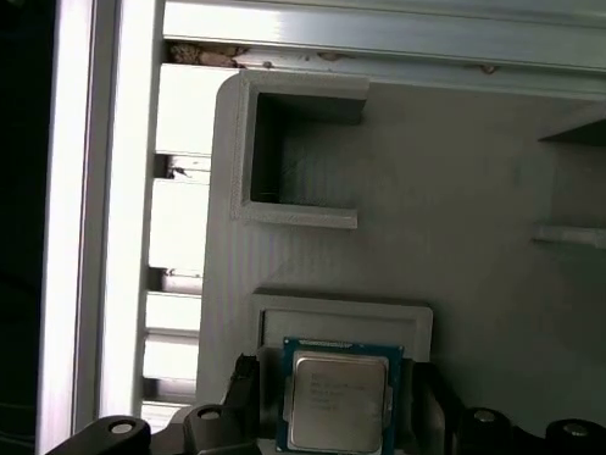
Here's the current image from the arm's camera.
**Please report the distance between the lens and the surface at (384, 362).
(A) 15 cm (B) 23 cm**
(A)

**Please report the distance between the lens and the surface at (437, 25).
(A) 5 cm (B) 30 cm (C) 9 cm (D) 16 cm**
(D)

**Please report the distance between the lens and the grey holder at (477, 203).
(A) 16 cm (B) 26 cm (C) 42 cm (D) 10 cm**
(A)

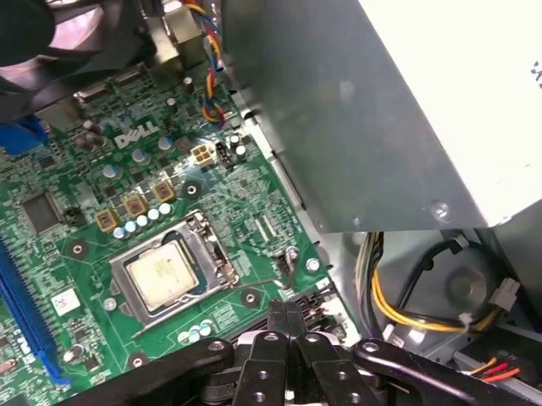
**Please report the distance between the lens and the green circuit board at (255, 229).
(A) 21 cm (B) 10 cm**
(A)

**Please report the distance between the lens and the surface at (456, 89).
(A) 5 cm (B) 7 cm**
(B)

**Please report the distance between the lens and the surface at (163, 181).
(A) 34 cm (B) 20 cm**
(B)

